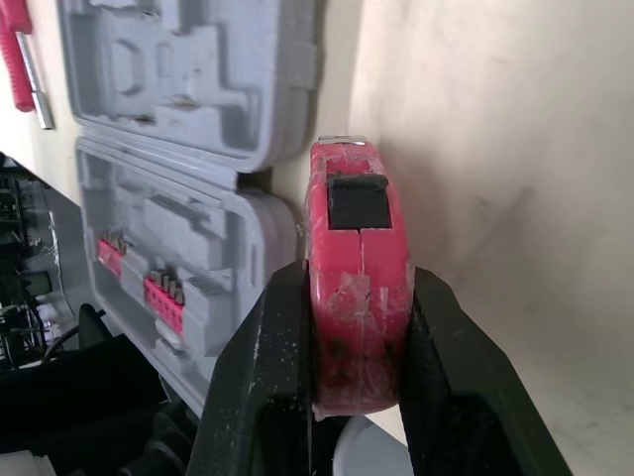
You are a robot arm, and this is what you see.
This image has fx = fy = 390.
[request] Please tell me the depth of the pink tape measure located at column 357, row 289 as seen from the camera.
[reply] 6.5cm
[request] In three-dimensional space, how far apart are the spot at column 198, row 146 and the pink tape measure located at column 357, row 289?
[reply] 11.3cm
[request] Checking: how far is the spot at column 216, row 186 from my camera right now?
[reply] 14.0cm
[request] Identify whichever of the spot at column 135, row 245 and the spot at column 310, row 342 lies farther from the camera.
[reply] the spot at column 135, row 245
